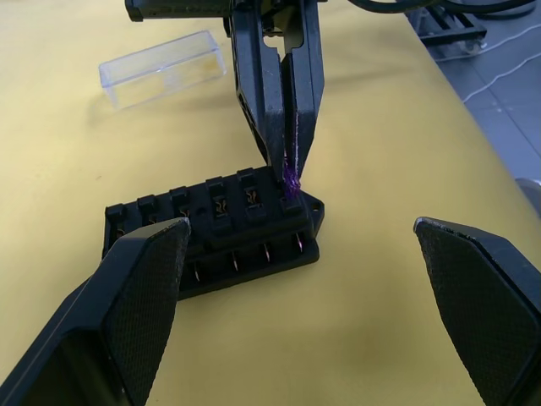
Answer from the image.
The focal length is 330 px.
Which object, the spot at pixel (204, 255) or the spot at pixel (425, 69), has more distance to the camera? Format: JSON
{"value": "spot at pixel (425, 69)"}
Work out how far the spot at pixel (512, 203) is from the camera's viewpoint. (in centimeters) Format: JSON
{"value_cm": 15.2}
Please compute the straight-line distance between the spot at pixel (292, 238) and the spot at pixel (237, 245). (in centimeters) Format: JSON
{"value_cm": 2.3}
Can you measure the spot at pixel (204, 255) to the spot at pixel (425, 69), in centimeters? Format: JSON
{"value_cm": 19.4}
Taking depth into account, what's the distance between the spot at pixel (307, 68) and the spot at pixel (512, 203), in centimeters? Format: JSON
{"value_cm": 11.8}
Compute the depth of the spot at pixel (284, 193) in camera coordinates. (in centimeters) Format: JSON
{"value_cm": 13.2}
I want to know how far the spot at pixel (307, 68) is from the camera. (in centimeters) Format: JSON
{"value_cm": 11.6}
